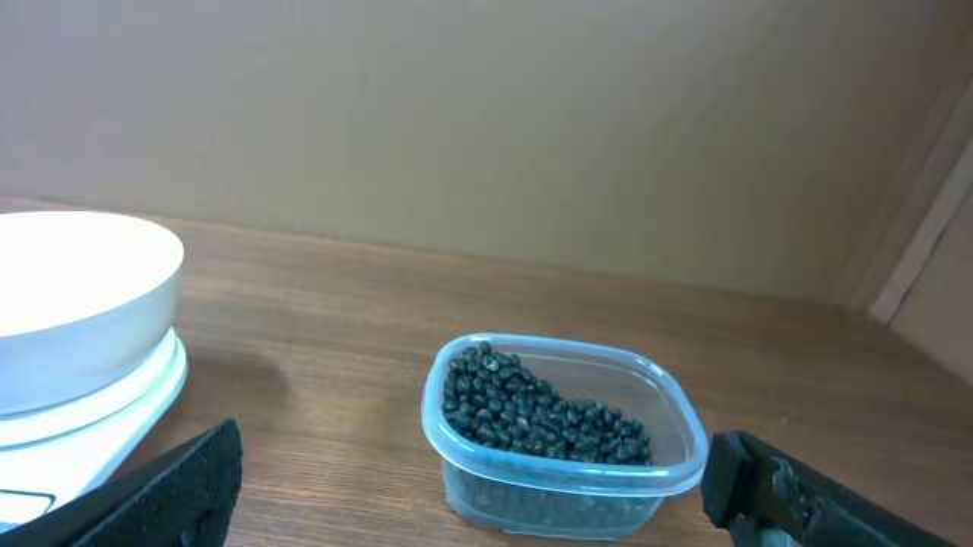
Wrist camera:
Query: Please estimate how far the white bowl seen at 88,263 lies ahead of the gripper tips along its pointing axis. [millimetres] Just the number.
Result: 253
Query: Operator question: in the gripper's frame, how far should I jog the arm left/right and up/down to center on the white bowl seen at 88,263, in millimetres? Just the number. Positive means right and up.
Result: [-288, -70]
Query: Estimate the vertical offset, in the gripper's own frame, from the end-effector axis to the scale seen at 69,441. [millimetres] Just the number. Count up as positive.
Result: -128
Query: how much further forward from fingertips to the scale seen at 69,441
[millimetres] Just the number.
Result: 136
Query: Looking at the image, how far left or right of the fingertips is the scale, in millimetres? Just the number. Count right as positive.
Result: -231
